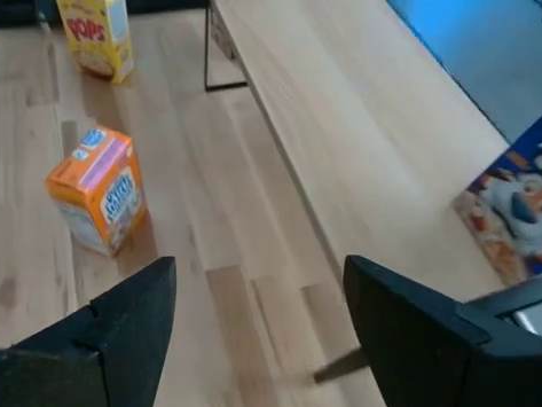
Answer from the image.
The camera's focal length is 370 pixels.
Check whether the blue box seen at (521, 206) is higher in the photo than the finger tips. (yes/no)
yes
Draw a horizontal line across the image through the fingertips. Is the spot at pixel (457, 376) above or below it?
below
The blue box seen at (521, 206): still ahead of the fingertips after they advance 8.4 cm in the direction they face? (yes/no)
yes
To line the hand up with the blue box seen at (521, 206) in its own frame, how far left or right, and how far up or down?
17.1 cm to the right, 2.5 cm down
